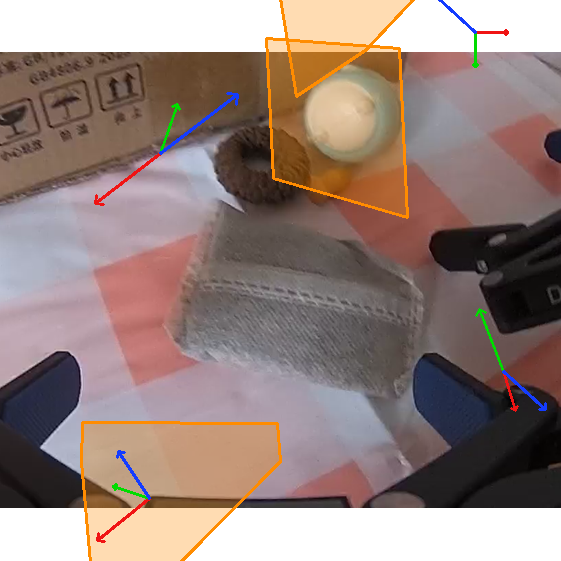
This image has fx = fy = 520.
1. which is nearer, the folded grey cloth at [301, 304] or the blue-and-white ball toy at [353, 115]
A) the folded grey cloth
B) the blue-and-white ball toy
A
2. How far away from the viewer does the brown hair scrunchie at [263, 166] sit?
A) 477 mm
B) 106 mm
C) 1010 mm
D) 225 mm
D
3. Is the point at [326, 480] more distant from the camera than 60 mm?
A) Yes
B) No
A
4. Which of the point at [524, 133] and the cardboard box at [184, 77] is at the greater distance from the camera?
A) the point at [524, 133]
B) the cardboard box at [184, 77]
A
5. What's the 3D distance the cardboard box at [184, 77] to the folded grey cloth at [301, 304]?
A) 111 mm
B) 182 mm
A
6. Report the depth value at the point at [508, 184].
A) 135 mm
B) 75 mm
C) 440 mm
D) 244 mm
D
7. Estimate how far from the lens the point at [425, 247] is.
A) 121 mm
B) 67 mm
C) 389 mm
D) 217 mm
D
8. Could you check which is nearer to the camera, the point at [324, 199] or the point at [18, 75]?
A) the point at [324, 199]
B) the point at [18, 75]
B
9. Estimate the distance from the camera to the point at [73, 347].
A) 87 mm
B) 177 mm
B
